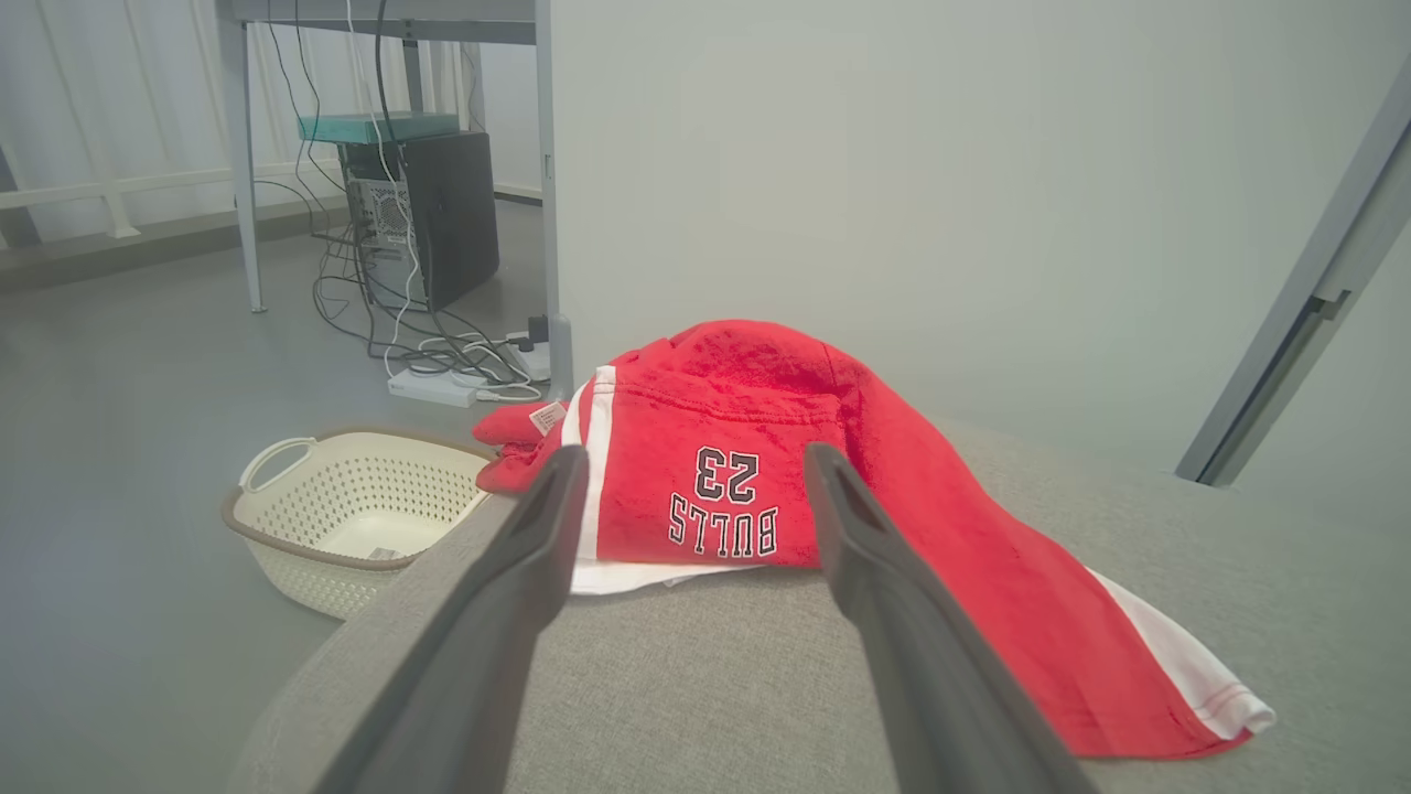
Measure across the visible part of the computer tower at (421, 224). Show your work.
Actual span ≈ 42.2 cm
Opposite edges: (413, 139), (429, 306)
Span in pixels = √((429 - 413)² + (306 - 139)²) = 168 px
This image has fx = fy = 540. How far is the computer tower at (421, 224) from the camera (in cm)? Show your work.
Depth = focal length · actual span / span in pixels = 540 · 42.2 / 168 = 135.6 cm
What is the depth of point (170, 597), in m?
0.73
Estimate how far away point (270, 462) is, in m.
0.87
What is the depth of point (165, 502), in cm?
87.5
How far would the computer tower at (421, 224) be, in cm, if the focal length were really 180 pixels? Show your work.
Depth = focal length · actual span / span in pixels = 180 · 42.2 / 168 = 45.2 cm
